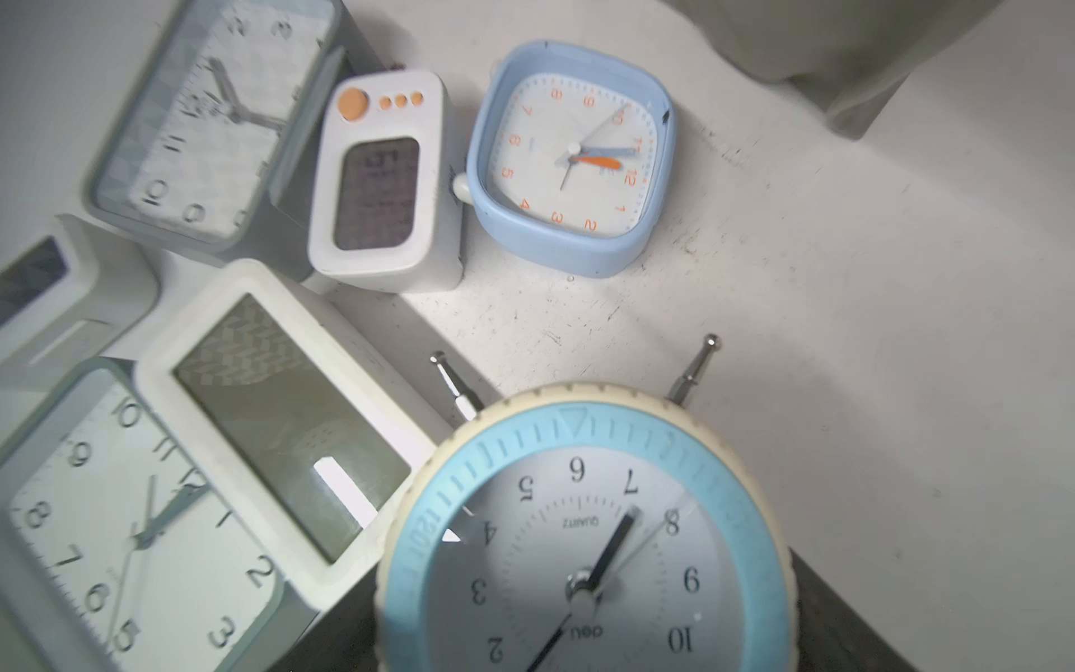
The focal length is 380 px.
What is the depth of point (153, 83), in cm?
18.7
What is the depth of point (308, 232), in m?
0.20
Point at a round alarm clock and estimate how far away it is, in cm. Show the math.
Location: (573, 141)
Edges: (475, 127), (666, 190)
Size in pixels = sqrt((666 - 475)**2 + (190 - 127)**2) = 201 px
Physical size ~ 9.8 cm
Distance from the camera = focal length * physical size / size in pixels = 380 * 9.8 / 201 = 18.5 cm
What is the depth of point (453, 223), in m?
0.20
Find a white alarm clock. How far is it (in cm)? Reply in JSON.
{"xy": [106, 297], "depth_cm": 19.3}
